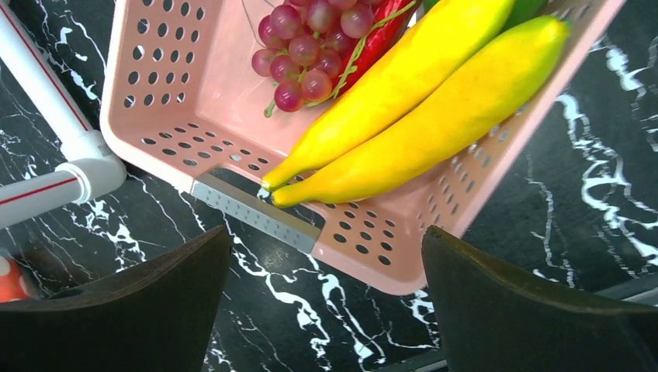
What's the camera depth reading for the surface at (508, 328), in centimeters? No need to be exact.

approximately 8 centimetres

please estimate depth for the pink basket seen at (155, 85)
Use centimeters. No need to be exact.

approximately 21 centimetres

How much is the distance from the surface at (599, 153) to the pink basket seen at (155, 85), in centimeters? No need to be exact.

approximately 29 centimetres

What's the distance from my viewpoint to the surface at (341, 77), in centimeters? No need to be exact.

approximately 21 centimetres

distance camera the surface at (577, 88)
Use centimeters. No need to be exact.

approximately 21 centimetres

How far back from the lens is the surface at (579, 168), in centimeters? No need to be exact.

approximately 23 centimetres

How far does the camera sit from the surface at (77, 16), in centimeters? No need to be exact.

approximately 27 centimetres

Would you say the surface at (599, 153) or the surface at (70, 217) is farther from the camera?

the surface at (70, 217)

